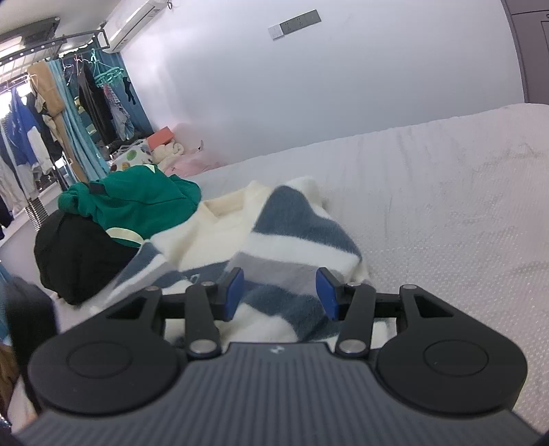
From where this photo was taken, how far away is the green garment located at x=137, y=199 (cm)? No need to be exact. 58 cm or so.
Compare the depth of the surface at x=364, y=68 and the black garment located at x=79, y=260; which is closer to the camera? The black garment located at x=79, y=260 is closest.
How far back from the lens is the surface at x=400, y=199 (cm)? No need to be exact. That's 35 cm.
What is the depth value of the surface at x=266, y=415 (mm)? Estimated at 35 mm.
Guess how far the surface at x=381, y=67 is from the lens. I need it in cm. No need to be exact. The depth is 128 cm.
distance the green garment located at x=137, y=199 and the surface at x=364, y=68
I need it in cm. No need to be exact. ~145 cm
